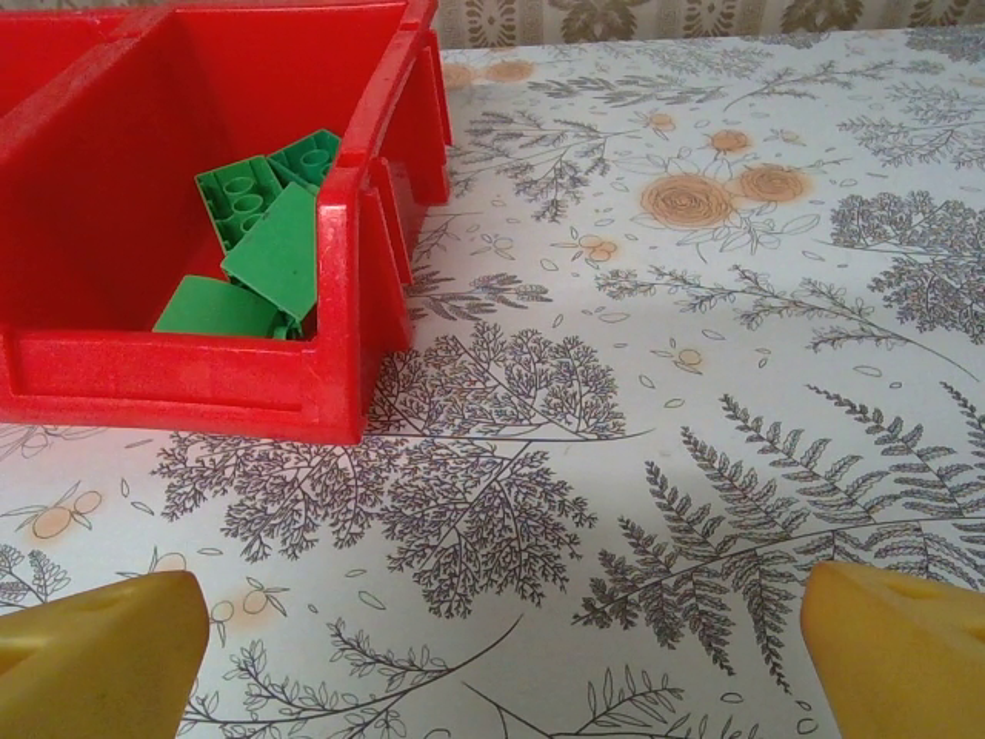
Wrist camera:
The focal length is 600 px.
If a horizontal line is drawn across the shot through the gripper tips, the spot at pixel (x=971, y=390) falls above it.
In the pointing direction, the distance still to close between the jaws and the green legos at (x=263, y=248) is 12.6 cm.
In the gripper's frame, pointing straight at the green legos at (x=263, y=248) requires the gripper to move up.
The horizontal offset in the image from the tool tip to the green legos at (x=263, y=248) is 7.7 cm left.
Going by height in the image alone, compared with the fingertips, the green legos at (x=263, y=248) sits higher.
